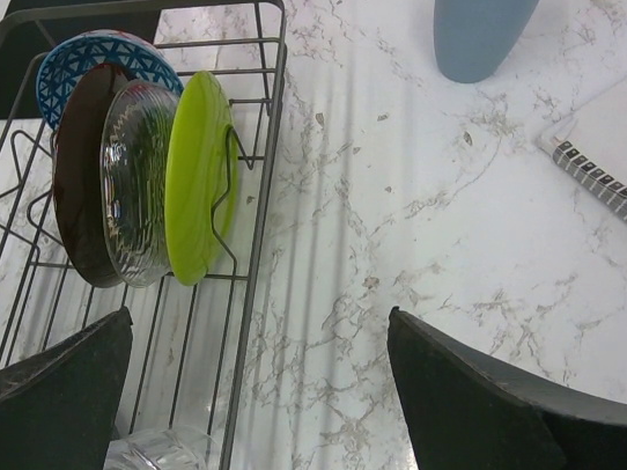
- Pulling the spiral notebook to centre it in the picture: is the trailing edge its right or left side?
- Right
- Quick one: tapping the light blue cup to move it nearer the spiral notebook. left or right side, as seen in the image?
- Left
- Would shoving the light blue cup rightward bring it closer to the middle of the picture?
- No
